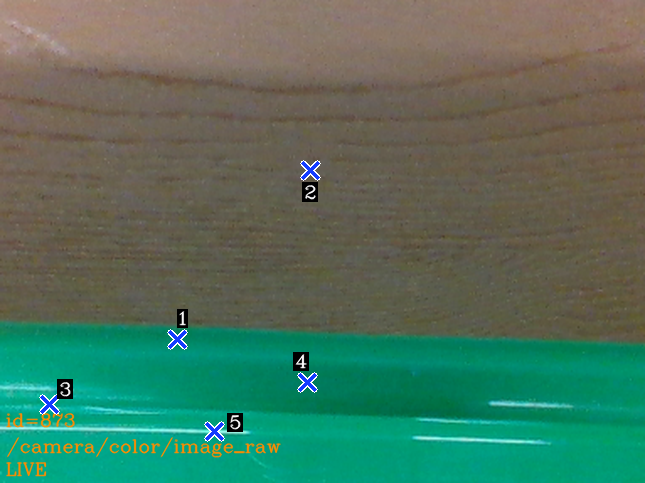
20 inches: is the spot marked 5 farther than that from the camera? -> No
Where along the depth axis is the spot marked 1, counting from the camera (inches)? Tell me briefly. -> Approximately 6.7 inches.
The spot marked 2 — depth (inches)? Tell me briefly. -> Approximately 11.7 inches.
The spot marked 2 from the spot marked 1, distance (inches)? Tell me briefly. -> About 5.3 inches, straight-line.
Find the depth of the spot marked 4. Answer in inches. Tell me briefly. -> Around 6.6 inches.
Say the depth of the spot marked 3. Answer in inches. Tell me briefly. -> About 6.7 inches from the camera.
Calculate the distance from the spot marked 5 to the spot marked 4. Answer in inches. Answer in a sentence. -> I'd say 5.1 inches.
